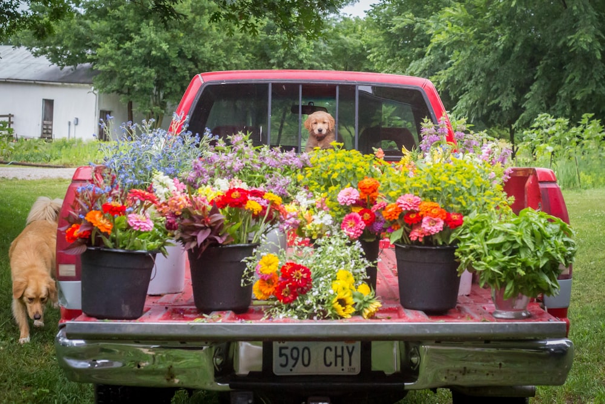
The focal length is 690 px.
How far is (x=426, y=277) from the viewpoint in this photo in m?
2.75

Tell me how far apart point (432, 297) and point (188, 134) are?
68.0 inches

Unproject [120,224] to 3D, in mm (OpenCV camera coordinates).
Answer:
(-715, 88, 2709)

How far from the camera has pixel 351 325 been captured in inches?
96.9

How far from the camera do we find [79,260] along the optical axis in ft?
9.59

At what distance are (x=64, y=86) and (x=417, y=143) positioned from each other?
129 feet

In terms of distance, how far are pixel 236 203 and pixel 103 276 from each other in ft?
1.96

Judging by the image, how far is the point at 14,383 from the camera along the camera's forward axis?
438cm

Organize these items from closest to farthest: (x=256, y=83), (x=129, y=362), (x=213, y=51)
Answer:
(x=129, y=362)
(x=256, y=83)
(x=213, y=51)

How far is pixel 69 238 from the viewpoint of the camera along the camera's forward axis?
2650 mm

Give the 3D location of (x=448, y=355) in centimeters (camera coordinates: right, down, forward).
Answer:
(55, 57, 258)

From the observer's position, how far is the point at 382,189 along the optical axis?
9.96 ft

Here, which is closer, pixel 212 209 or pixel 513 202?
pixel 212 209

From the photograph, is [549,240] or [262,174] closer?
[549,240]

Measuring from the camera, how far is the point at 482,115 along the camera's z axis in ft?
92.4

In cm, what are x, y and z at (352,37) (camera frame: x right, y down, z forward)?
(333, -1100, 4603)

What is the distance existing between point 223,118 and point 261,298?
74.9 inches

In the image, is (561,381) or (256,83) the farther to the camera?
(256,83)

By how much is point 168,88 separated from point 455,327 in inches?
1380

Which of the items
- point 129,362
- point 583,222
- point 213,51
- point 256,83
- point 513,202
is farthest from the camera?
point 213,51

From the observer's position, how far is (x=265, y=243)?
299cm

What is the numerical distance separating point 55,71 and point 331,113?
136 feet

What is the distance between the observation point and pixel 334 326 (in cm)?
247
